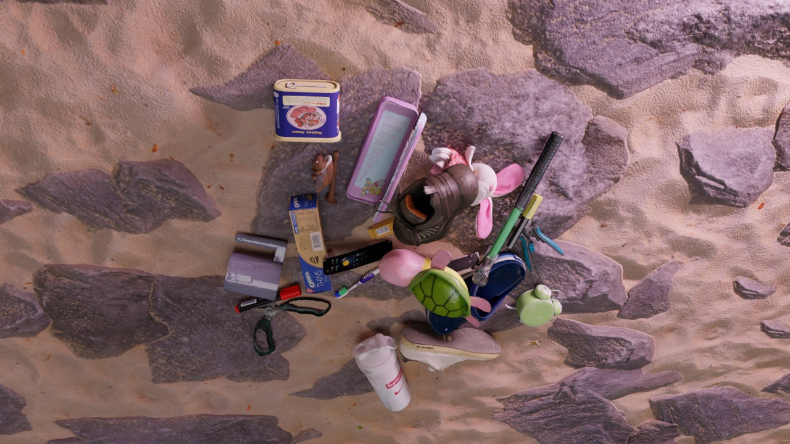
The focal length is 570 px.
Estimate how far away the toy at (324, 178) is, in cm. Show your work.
Edges: (335, 151), (333, 204)
Actual size parallel to the image plane: about 10.0 cm
Apparent size = sqrt((335 - 333)^2 + (204 - 151)^2) = 53 px
Depth = focal length * actual size / apparent size = 570 * 10.0 / 53 = 107.5 cm
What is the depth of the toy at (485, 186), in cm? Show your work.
Edges: (432, 150), (504, 195)
Actual size parallel to the image plane: about 15.9 cm
Apparent size = sqrt((504 - 432)^2 + (195 - 150)^2) = 85 px
Depth = focal length * actual size / apparent size = 570 * 15.9 / 85 = 106.6 cm
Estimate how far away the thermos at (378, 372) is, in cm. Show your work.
Edges: (368, 337), (403, 409)
Actual size parallel to the image plane: about 18.7 cm
Apparent size = sqrt((403 - 368)^2 + (409 - 337)^2) = 80 px
Depth = focal length * actual size / apparent size = 570 * 18.7 / 80 = 133.2 cm
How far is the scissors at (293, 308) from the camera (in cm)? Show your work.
Edges: (256, 353), (328, 300)
Actual size parallel to the image plane: about 19.9 cm
Apparent size = sqrt((328 - 256)^2 + (353 - 300)^2) = 89 px
Depth = focal length * actual size / apparent size = 570 * 19.9 / 89 = 127.4 cm
